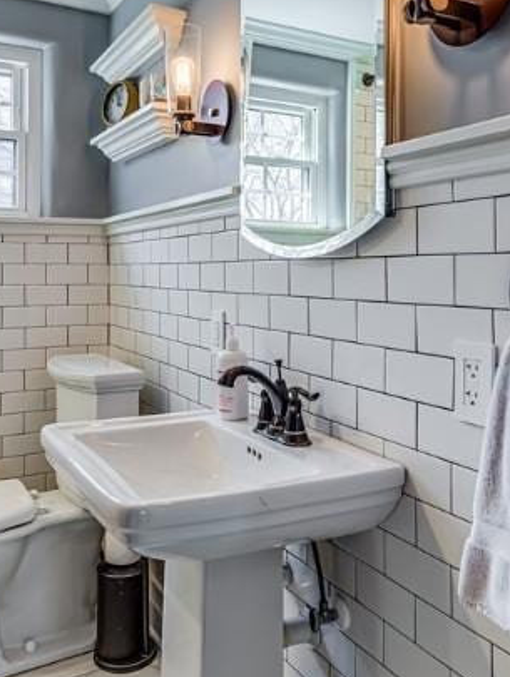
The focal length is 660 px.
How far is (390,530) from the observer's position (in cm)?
132

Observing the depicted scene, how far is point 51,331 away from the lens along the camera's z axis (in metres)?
2.77

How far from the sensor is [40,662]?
2.24m

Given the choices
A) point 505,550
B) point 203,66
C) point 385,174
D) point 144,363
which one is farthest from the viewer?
point 144,363

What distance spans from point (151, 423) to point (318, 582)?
20.1 inches

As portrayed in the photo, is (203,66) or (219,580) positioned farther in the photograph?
(203,66)

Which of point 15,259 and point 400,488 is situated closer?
point 400,488

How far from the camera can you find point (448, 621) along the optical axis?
3.91 feet

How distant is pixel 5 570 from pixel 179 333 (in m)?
0.91

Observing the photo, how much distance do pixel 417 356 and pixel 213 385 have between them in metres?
0.87

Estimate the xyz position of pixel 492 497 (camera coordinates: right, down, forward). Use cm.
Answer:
(31, 20, 90)

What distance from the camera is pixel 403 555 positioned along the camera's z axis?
4.22ft

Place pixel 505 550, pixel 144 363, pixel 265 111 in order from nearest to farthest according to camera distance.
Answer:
pixel 505 550, pixel 265 111, pixel 144 363

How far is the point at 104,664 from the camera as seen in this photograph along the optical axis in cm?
224

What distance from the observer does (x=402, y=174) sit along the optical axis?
3.86 ft

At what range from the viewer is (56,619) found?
2295 mm

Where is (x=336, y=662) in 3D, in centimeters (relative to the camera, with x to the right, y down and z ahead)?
(18, 69, 151)

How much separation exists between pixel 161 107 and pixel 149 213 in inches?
16.8

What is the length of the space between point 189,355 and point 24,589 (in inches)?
37.3

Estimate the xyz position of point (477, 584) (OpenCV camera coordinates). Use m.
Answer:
(0.30, 0.32, 0.92)

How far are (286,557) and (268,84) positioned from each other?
1.14m

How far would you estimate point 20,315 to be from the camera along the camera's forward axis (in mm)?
2710

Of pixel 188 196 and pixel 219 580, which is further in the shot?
pixel 188 196
